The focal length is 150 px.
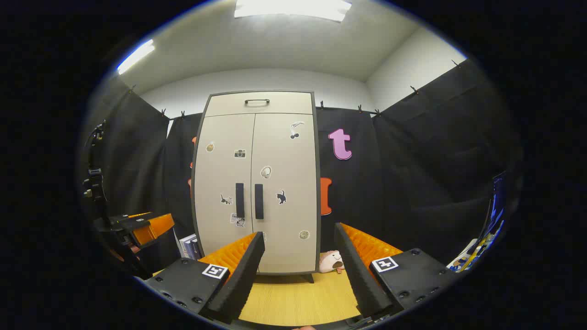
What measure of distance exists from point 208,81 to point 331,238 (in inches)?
105.37

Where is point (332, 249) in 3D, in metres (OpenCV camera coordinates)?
(0.299, 0.716, 0.958)

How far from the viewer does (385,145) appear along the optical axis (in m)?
1.030

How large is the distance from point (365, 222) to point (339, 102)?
5.488 feet

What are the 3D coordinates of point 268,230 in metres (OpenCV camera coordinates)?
(-0.103, 0.278, 0.525)

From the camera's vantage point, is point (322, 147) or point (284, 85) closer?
point (322, 147)

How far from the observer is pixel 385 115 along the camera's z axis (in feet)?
3.400

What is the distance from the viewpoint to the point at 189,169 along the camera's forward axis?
3.109 feet

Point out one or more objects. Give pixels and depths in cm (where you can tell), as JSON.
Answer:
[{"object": "small plush toy", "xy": [332, 261], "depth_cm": 65.2}, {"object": "light wooden floor", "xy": [298, 298]}]

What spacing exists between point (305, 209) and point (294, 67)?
7.543 ft

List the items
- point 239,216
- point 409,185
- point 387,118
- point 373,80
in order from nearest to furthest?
point 239,216, point 409,185, point 387,118, point 373,80

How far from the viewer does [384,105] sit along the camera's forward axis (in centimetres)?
156.1

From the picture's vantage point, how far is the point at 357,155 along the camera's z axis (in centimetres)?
106.8

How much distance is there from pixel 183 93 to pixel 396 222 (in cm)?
305.3

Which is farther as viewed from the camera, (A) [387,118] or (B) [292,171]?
(A) [387,118]

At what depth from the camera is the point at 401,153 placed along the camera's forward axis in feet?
2.903

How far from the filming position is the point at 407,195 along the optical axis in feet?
2.647

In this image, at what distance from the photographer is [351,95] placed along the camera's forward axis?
5.887 feet
